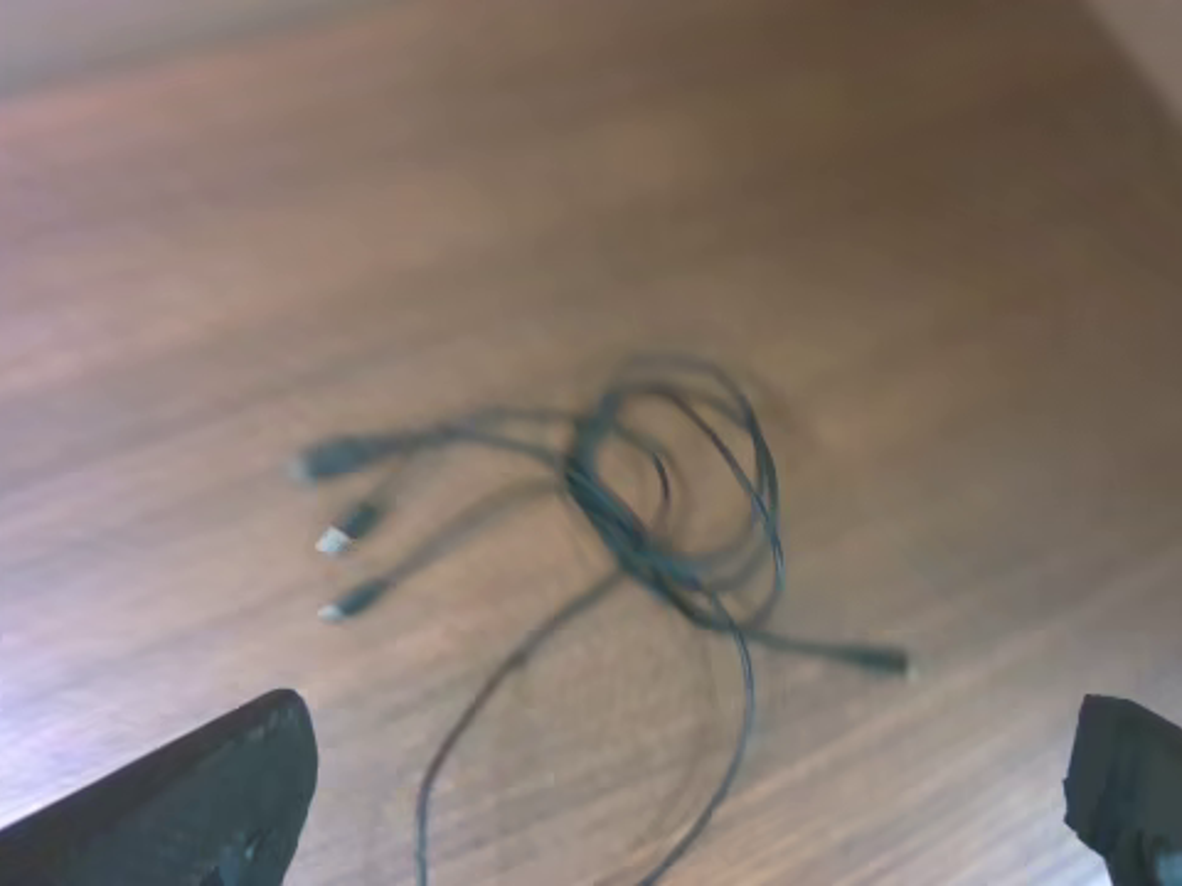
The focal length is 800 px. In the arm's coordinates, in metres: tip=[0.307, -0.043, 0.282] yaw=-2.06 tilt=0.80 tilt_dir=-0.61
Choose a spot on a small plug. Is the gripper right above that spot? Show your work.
Small plug: pixel (358, 520)
Going straight down, the gripper lands at: (623, 743)
Gap right in the image ≈ -0.134 m
Gap up in the image ≈ 0.100 m
Image right, in the arm's axes = (cos(yaw), sin(yaw)) = (cos(-2.06), sin(-2.06)) = (-0.470, -0.883)
Image up, in the arm's axes = (-sin(yaw), cos(yaw)) = (0.883, -0.470)
Move = gap right · image right + gap up · image up = -0.134 · (-0.470, -0.883) + 0.100 · (0.883, -0.470) = (0.151, 0.071) m
Goal = tip + move = (0.307, -0.043) + (0.151, 0.071) = (0.458, 0.028) m
Length of the move = √(0.151² + 0.071²) = 0.167 m
Lined up (within 0.02 m)? 0.167 ≥ 0.02, so no
